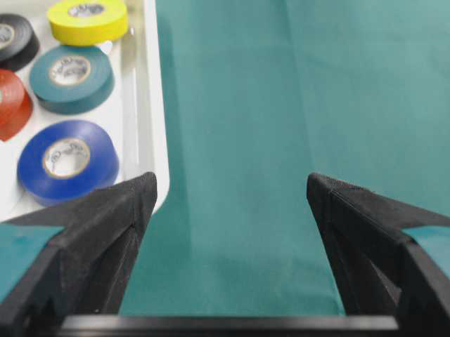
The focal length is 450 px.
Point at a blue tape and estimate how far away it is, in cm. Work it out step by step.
Pixel: (67, 160)
Endpoints: (18, 178), (112, 143)
Size in pixels = sqrt((112 - 18)^2 + (178 - 143)^2) = 100 px
True size ≈ 7.5 cm
Depth = focal length * true size / size in pixels = 450 * 7.5 / 100 = 33.8 cm
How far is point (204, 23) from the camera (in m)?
0.462
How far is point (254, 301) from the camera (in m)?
0.306
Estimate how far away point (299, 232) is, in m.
0.332
